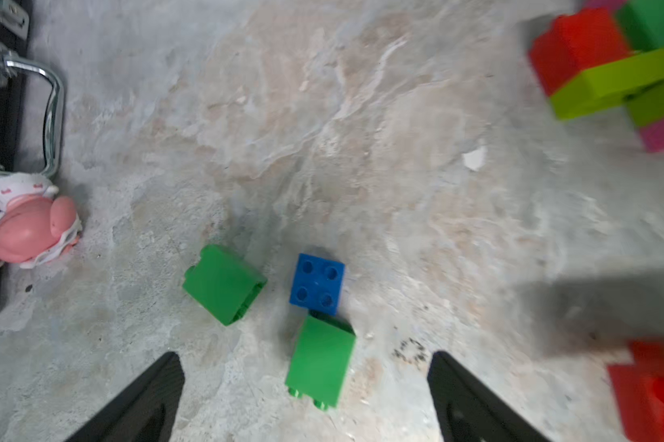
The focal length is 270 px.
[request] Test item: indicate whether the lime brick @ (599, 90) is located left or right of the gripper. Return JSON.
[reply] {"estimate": "right"}
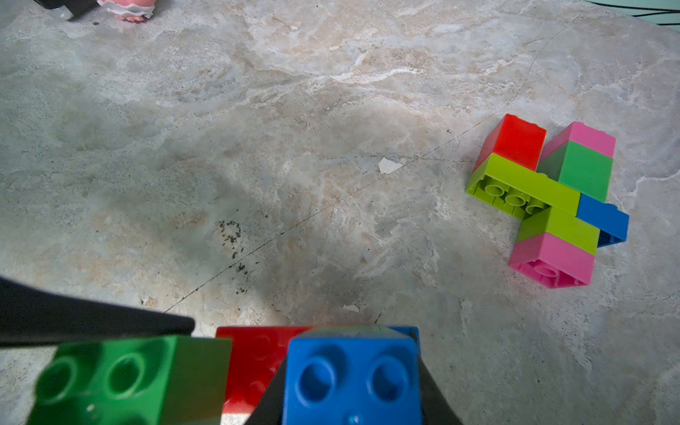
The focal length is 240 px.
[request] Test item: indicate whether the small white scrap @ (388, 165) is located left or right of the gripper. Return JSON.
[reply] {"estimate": "right"}
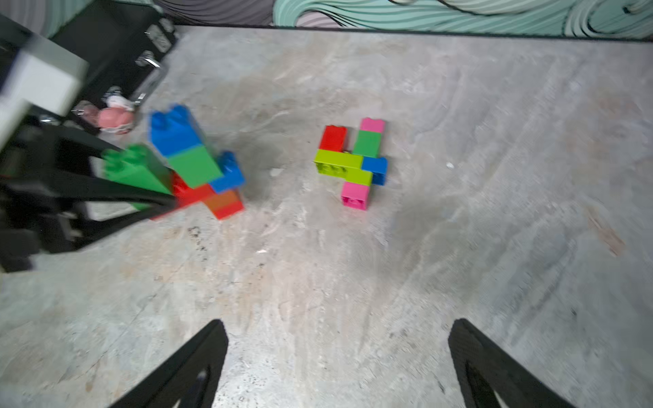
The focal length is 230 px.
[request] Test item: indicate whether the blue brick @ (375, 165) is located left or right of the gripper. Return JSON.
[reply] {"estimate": "right"}
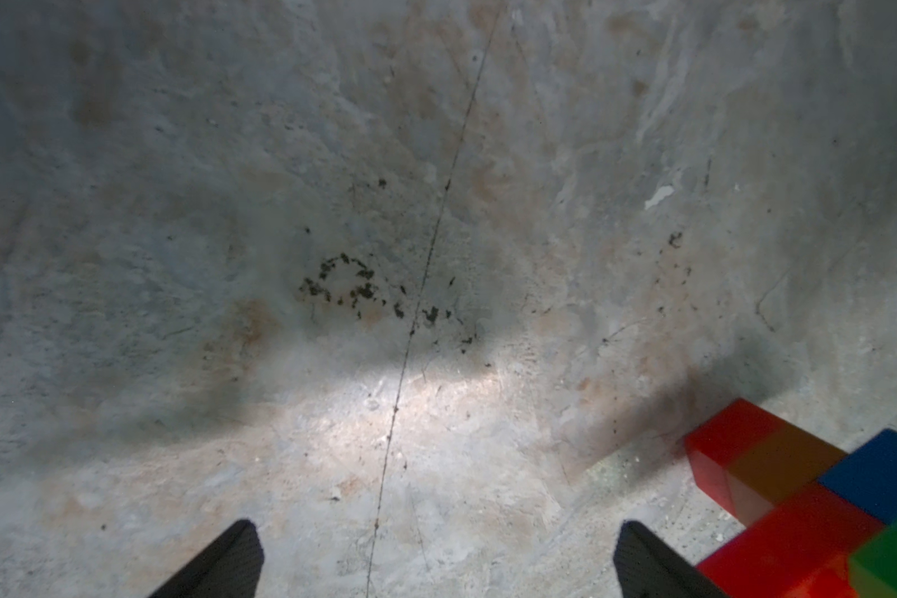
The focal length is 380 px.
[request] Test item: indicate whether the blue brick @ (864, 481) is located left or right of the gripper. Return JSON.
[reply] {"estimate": "right"}
